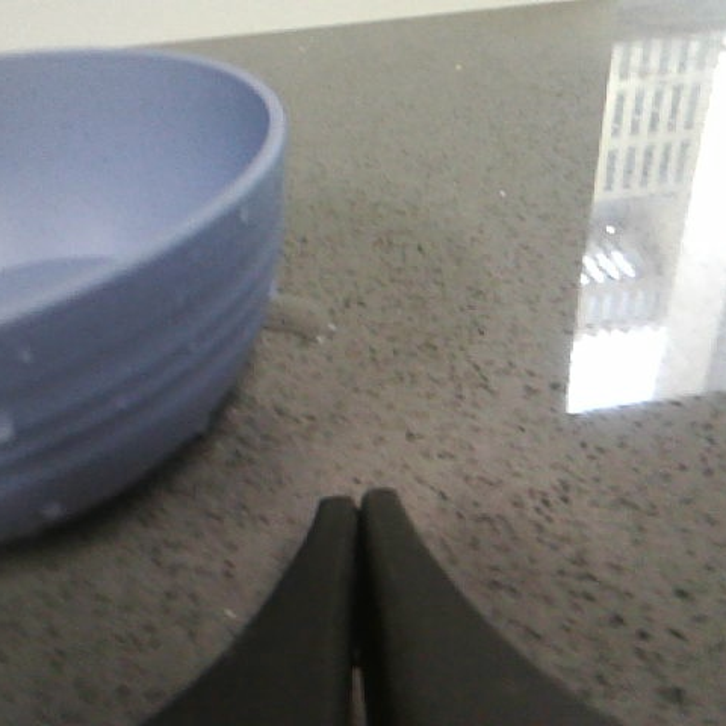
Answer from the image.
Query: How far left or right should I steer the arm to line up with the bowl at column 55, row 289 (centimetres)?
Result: left 4.7
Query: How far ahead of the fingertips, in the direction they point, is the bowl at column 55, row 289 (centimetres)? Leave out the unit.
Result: 1.0
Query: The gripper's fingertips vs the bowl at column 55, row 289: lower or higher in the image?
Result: lower
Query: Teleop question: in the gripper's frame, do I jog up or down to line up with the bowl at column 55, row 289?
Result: up
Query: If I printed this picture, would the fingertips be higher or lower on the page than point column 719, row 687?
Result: higher
